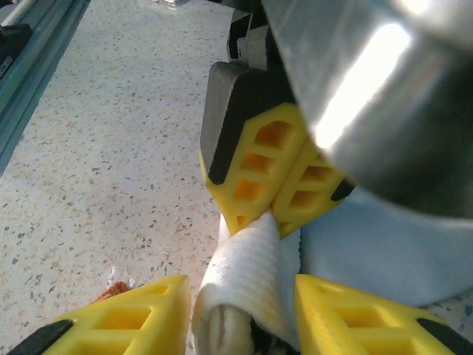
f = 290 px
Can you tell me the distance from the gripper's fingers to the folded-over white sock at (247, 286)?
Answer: approximately 0.2 inches
